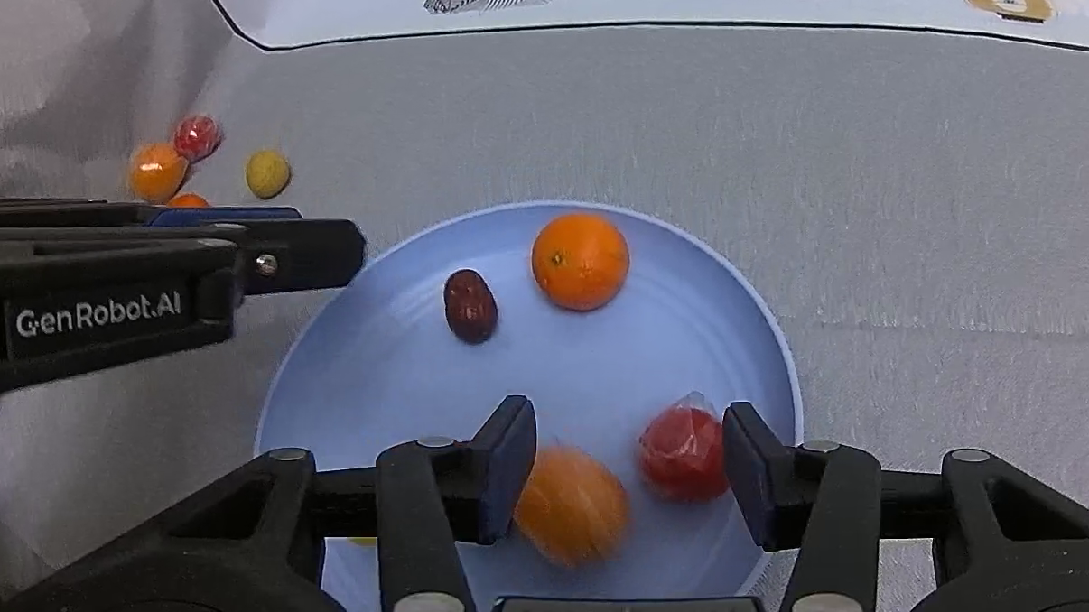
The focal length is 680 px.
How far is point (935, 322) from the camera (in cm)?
24.7
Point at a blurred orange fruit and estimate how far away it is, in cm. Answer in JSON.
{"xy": [571, 510], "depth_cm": 19.7}
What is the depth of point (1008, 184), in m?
0.284
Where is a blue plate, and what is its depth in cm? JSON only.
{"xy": [763, 320], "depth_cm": 23.3}
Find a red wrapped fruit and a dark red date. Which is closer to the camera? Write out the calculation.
Red wrapped fruit: pixel (682, 456), depth ≈ 20.6 cm
Dark red date: pixel (470, 307), depth ≈ 25.9 cm
Depths: 20.6 < 25.9
Answer: red wrapped fruit
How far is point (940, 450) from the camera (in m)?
0.214
